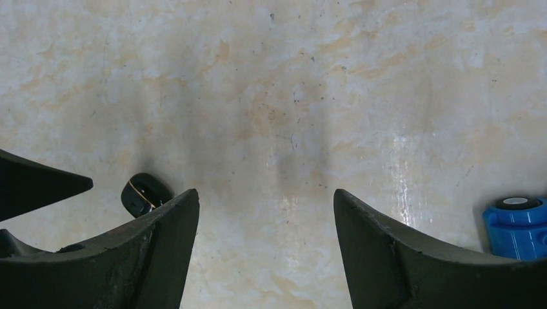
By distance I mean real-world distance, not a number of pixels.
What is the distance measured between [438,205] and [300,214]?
123 mm

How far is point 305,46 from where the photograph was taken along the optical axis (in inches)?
10.09

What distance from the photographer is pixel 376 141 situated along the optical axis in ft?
0.818

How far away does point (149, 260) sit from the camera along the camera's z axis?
87 millimetres

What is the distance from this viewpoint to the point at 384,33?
0.242m

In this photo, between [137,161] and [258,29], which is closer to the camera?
[258,29]

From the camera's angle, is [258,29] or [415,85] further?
[258,29]

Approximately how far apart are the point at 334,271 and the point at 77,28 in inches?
14.83

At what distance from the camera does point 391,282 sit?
0.079 meters

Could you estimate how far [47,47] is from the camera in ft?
1.039

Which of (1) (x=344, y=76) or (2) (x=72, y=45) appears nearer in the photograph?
(1) (x=344, y=76)

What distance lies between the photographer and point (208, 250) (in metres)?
0.292

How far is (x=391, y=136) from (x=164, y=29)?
24.8cm

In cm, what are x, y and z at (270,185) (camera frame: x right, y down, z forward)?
(-0.3, 2.9, 27.3)

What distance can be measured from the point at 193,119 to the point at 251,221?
0.390ft

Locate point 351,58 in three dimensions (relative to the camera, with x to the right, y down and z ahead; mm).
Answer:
(69, -88, 249)

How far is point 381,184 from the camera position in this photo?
25.1 centimetres
